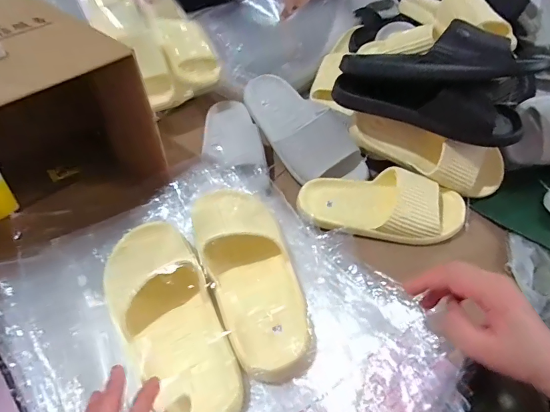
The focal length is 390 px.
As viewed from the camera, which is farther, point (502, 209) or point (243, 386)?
point (502, 209)

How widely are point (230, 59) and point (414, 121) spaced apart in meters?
0.403

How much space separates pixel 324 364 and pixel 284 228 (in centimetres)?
19.8

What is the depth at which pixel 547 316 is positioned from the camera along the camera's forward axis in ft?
1.608

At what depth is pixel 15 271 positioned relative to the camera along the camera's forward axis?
467mm

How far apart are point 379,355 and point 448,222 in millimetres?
260

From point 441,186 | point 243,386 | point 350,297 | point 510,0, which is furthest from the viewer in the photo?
point 510,0

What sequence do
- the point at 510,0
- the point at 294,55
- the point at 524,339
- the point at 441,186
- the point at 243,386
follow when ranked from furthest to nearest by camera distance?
1. the point at 294,55
2. the point at 510,0
3. the point at 441,186
4. the point at 243,386
5. the point at 524,339

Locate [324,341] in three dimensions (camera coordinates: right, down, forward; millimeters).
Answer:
(54, 148, 421)

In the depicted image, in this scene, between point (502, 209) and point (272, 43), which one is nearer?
point (502, 209)

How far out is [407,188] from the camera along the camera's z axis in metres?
0.555

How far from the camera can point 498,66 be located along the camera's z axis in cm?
46.8

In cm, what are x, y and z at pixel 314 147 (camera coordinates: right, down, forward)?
(6.5, -9.7, 63.4)

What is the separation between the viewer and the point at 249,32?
1.043 metres

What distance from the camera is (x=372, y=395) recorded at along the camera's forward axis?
0.380 meters

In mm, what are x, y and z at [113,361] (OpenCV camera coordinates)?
(-163, 158, 405)

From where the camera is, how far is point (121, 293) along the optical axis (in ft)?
1.422

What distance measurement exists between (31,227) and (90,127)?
0.210 m

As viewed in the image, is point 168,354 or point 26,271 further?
point 26,271

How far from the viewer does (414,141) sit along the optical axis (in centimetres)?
57.6

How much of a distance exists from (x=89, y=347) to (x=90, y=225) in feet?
0.592

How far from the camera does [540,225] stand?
57.8 centimetres

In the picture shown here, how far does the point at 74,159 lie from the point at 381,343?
23.03 inches
